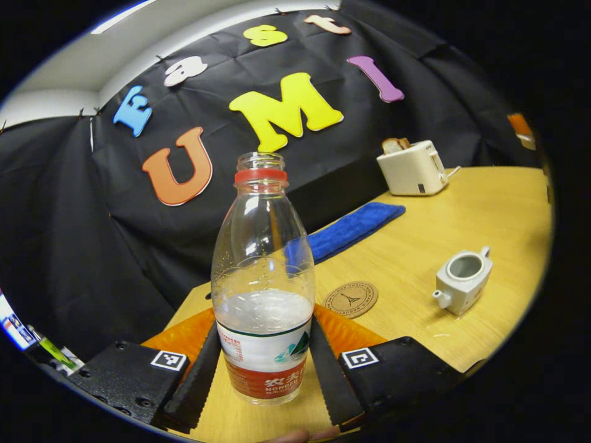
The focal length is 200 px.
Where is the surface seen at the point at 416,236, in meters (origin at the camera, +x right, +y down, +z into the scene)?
(0.243, 0.031, 0.339)

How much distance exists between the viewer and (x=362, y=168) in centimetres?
64.8

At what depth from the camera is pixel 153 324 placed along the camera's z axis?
1.704 feet

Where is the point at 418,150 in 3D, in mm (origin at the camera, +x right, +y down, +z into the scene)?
(338, -215, 424)

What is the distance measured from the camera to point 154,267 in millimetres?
623

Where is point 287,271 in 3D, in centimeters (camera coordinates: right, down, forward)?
(-0.3, 2.7, 9.3)

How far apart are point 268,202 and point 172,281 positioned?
772 mm

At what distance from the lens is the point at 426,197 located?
0.487 meters

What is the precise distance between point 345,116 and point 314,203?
15.13 inches

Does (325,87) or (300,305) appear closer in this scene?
(300,305)

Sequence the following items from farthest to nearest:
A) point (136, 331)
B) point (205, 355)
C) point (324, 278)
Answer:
point (136, 331) > point (324, 278) > point (205, 355)

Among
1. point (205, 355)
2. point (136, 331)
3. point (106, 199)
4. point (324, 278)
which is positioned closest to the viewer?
point (205, 355)

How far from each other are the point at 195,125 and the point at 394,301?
2.710 ft

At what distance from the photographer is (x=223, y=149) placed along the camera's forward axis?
2.011ft

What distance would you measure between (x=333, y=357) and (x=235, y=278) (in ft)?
0.212

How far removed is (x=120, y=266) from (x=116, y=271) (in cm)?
3.4

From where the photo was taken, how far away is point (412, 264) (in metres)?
0.270

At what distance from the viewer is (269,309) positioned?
0.278 feet

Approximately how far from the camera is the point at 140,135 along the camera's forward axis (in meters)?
0.574

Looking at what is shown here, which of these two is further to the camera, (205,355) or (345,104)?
(345,104)

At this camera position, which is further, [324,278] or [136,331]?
[136,331]

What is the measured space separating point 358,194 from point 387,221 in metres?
0.240

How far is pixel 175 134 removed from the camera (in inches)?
23.40
